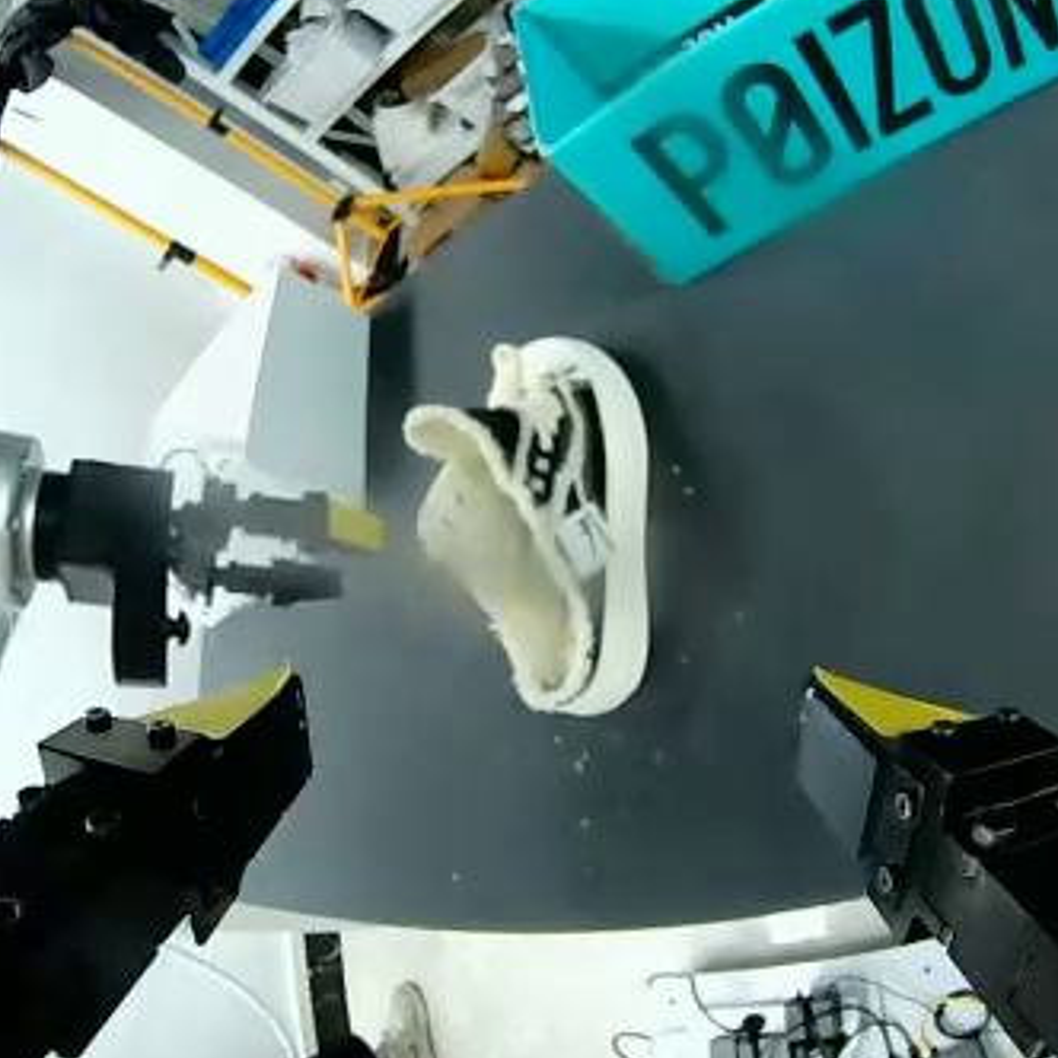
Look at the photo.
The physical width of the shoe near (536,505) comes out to 14 cm.
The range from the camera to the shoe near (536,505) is 36 cm.
